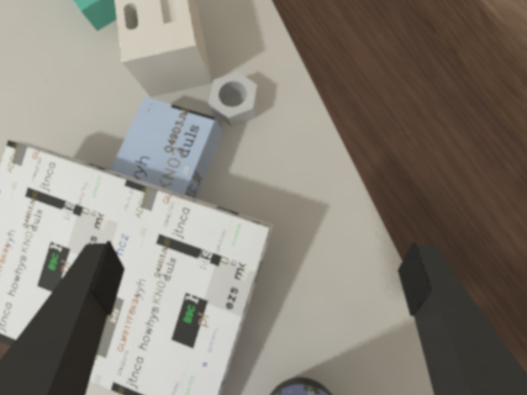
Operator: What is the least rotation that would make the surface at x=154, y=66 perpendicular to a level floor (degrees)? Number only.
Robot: 0
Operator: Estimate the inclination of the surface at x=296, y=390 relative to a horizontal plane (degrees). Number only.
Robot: 90
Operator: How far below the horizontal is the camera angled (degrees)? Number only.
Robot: 78
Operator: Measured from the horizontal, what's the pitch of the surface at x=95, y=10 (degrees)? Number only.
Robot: 89
